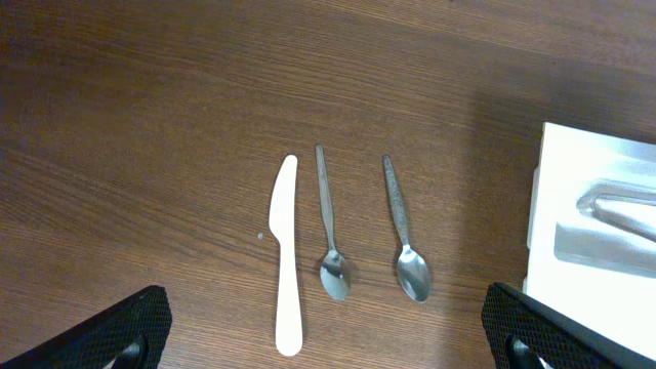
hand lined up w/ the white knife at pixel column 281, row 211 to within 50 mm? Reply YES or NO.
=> NO
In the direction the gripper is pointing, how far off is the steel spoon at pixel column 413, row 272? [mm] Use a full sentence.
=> In the pointing direction, the distance still to close between the jaws and the steel spoon at pixel column 413, row 272 is 162 mm.
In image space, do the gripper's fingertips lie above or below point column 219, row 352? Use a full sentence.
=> In the frame, the gripper's fingertips are above point column 219, row 352.
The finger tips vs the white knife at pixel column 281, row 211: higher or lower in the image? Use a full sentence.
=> In the image, the finger tips appear lower than the white knife at pixel column 281, row 211.
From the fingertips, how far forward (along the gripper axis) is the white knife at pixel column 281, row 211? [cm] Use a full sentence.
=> The white knife at pixel column 281, row 211 lies ahead of the gripper tips, along the gripper axis, by 19.2 cm.
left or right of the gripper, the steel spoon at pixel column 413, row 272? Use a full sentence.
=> Compared with the jaws, the steel spoon at pixel column 413, row 272 is off to the right.
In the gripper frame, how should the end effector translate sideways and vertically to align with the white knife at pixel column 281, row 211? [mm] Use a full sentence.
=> Aligning the claw with the white knife at pixel column 281, row 211 in the gripper's frame takes 43 mm left and 83 mm down.
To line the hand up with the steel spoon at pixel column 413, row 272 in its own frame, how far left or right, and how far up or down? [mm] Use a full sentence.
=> The in-plane displacement from the gripper axis to the steel spoon at pixel column 413, row 272 amounts to 76 mm right and 128 mm down.
